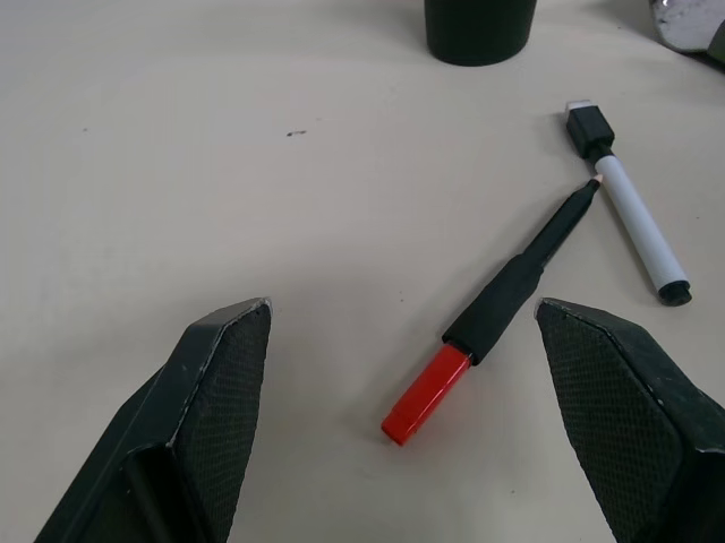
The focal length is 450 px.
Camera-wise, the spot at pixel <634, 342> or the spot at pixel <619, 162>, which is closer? Closer: the spot at pixel <634, 342>
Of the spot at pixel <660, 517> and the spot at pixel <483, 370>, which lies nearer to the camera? The spot at pixel <660, 517>, it seems.
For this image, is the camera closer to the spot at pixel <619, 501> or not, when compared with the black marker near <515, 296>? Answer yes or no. yes
